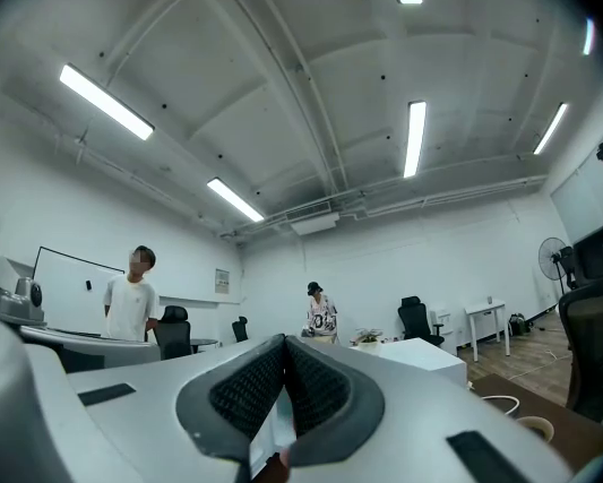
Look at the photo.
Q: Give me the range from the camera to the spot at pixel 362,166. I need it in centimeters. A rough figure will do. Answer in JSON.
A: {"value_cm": 320}
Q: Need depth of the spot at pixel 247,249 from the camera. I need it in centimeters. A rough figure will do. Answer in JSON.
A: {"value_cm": 473}
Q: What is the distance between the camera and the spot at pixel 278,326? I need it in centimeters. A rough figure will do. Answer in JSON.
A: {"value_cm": 363}
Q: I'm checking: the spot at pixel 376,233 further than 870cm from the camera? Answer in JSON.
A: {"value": false}
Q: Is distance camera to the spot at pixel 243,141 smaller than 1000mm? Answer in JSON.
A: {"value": false}
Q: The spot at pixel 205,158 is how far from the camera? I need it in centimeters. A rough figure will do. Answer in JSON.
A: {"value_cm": 220}
